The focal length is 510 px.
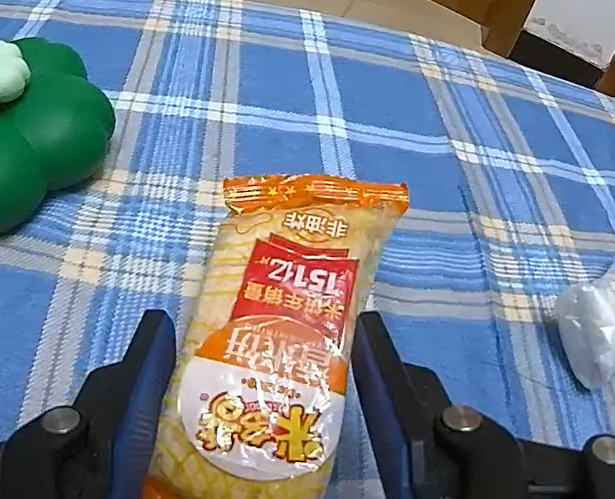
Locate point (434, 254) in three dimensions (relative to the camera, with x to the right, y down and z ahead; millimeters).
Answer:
(48, 2, 186)

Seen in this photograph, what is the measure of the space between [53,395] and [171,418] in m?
0.047

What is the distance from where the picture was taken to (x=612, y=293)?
0.524ft

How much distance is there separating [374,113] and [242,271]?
142mm

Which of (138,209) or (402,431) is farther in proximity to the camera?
(138,209)

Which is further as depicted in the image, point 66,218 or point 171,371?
point 66,218

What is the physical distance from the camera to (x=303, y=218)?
128 mm

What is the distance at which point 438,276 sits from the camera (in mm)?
180

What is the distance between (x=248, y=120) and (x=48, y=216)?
94 millimetres

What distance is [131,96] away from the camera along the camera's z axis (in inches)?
7.91

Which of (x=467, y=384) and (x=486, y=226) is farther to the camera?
(x=486, y=226)

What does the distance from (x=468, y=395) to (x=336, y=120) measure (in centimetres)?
13.2

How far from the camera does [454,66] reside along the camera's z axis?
0.928ft

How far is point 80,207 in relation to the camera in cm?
16.0

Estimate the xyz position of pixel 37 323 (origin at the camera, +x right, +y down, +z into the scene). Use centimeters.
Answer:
(-7.8, 2.3, 13.2)

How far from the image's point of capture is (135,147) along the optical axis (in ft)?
0.602

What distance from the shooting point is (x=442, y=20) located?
1668 mm
